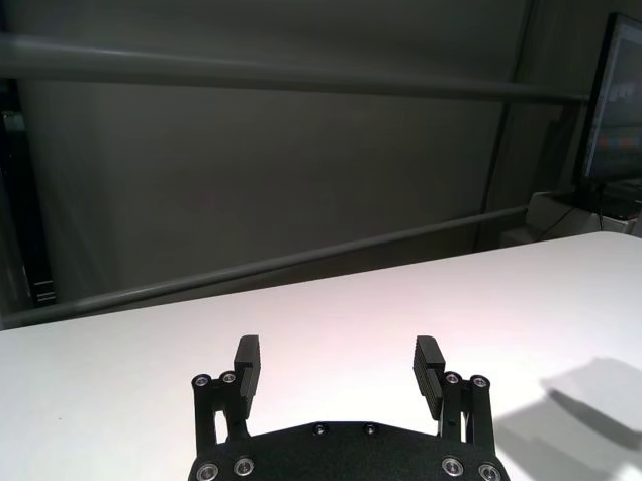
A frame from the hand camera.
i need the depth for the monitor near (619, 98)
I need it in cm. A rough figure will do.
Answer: 94 cm
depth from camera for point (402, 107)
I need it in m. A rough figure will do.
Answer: 1.09 m
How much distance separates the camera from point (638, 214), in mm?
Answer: 1079 mm
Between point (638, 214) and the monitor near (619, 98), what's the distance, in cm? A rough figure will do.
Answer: 34 cm
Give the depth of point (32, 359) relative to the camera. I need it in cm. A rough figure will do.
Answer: 32 cm
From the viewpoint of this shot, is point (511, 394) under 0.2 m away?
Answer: no
